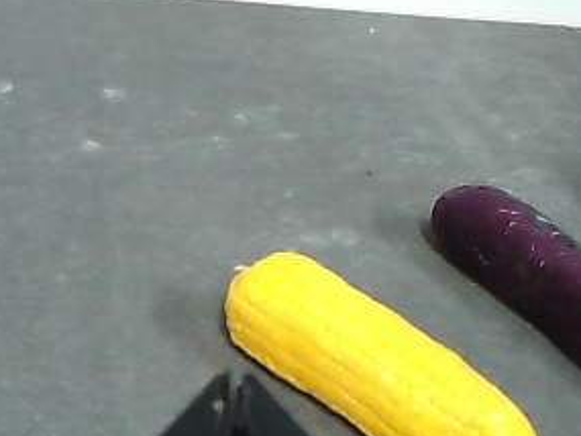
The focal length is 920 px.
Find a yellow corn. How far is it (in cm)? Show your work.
Pixel: (296, 318)
Endpoints: (355, 424), (420, 330)
Size in pixels = sqrt((420 - 355)^2 + (424 - 330)^2) = 114 px
Actual size ≈ 4.2 cm
Distance = focal length * actual size / size in pixels = 920 * 4.2 / 114 = 33.9 cm
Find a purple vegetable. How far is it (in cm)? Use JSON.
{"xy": [492, 233], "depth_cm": 43.4}
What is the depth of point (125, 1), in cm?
70.7
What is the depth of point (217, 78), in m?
0.608
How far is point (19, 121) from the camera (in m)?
0.516
